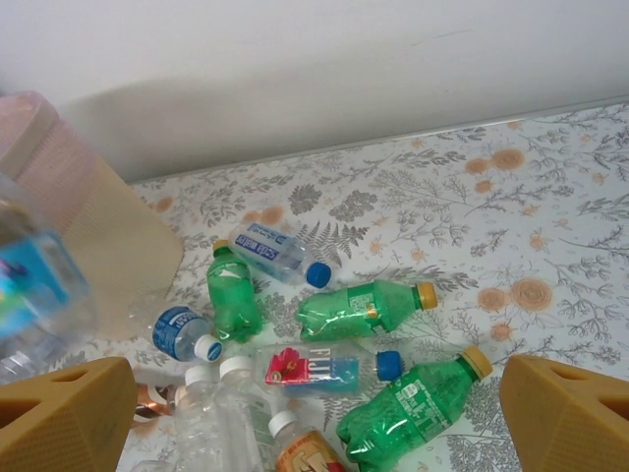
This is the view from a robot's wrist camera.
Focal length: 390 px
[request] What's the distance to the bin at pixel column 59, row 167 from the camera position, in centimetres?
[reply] Roughly 45.3 centimetres.
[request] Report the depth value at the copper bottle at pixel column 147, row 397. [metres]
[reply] Roughly 0.481 metres.
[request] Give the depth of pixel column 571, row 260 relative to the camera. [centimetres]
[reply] Roughly 42.6 centimetres.
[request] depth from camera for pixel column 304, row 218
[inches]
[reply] Roughly 23.9 inches.
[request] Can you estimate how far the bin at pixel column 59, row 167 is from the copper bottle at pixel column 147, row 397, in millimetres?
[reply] Roughly 299 millimetres.
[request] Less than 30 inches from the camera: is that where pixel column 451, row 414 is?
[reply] Yes.
